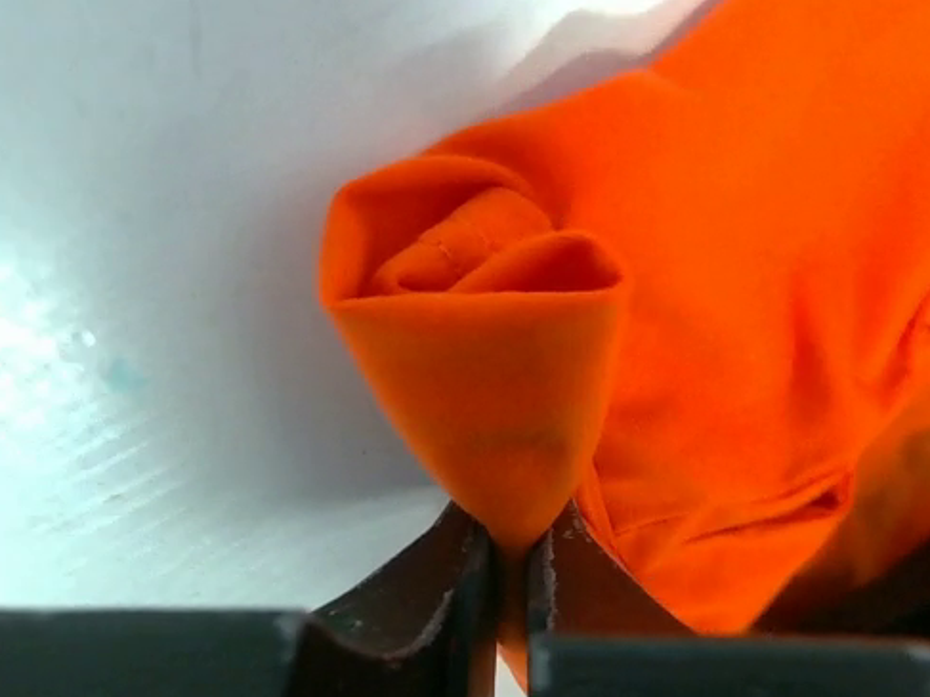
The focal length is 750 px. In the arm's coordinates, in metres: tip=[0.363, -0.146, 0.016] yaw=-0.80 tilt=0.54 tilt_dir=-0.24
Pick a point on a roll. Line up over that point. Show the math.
Roll: at (482, 308)
Where the gripper would land: (521, 484)
Error right in the picture ≈ -0.011 m
Error up in the picture ≈ 0.049 m
Picture right, in the arm's axes = (cos(yaw), sin(yaw)) = (cos(-0.80), sin(-0.80)) = (0.697, -0.717)
Picture up, in the arm's axes = (-sin(yaw), cos(yaw)) = (0.717, 0.697)
Move = error right × picture right + error up × picture up = -0.011 × (0.697, -0.717) + 0.049 × (0.717, 0.697) = (0.027, 0.042) m
New position = tip + move = (0.363, -0.146) + (0.027, 0.042) = (0.390, -0.104) m
Length of the move = √(0.027² + 0.042²) = 0.050 m
Lined up already (within 0.02 m)? 0.050 ≥ 0.02, so no
